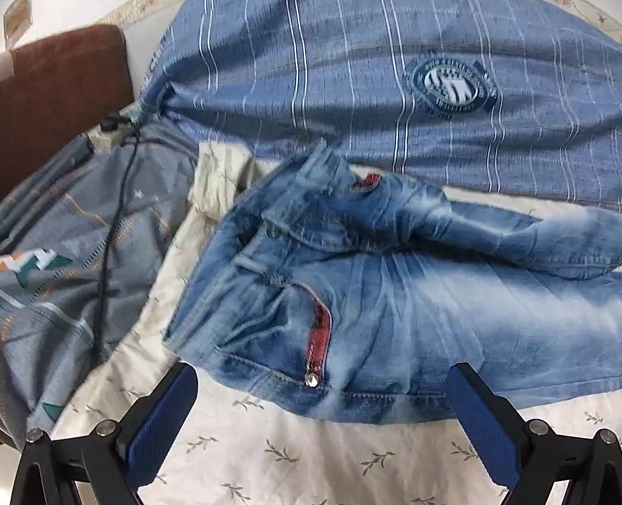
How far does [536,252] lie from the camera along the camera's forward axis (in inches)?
9.55

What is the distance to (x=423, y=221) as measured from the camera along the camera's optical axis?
28.7 centimetres

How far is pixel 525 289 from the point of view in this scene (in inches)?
9.68

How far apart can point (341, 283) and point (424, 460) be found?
16.5cm

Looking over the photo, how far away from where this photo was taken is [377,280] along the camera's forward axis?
268 millimetres

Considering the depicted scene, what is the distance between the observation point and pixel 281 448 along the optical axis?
0.17m

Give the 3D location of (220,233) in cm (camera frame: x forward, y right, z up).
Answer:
(29.4, -9.3, 2.1)

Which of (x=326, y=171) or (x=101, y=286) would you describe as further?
(x=326, y=171)

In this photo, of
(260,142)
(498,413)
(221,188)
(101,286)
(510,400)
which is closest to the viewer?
(498,413)

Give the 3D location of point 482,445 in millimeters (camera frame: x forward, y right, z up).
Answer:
(64, 53, -58)

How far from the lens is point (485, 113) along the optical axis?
1.203ft

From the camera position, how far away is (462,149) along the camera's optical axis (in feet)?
1.26

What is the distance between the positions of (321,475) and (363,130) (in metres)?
0.44

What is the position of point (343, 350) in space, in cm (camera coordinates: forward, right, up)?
(20.3, 2.3, -7.1)

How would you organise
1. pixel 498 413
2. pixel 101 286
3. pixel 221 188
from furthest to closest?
pixel 221 188 → pixel 101 286 → pixel 498 413

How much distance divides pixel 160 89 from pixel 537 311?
0.64 metres

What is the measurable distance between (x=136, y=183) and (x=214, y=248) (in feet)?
0.69

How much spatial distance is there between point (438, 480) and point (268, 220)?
11.87 inches

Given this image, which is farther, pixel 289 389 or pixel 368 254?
pixel 368 254

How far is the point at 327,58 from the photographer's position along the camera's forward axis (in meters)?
0.41

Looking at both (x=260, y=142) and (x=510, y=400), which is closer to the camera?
(x=510, y=400)

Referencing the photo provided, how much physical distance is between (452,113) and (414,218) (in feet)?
0.73

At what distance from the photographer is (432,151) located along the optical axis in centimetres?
39.2
